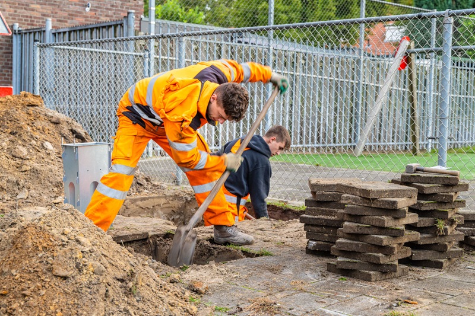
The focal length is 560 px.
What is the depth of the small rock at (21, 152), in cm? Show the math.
Edges: (11, 152), (28, 152)
Actual span: about 21.8 cm
Span in the image = 28 - 11 = 17 px
Depth = focal length * actual span / span in the image = 560 * 21.8 / 17 = 718.1 cm
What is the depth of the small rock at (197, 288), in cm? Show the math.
Edges: (189, 282), (206, 291)
Actual span: about 13.0 cm
Span in the image = sqrt((206 - 189)^2 + (291 - 282)^2) = 19 px
Depth = focal length * actual span / span in the image = 560 * 13.0 / 19 = 383.2 cm
